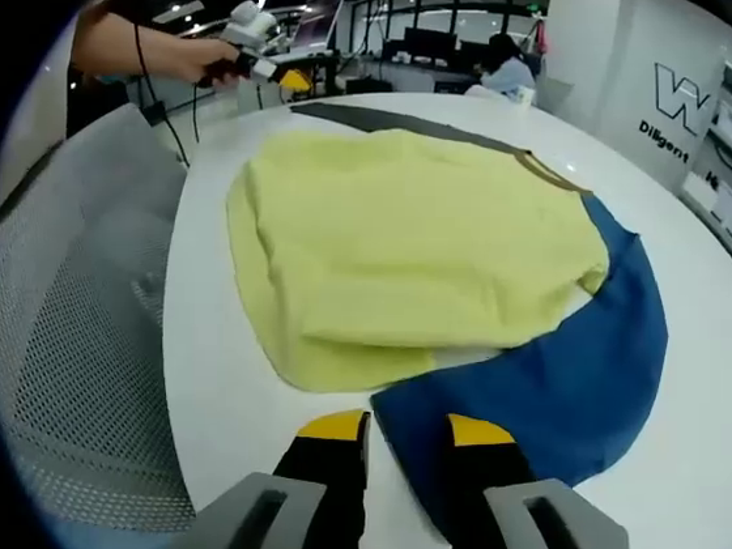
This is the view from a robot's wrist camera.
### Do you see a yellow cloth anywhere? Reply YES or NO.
YES

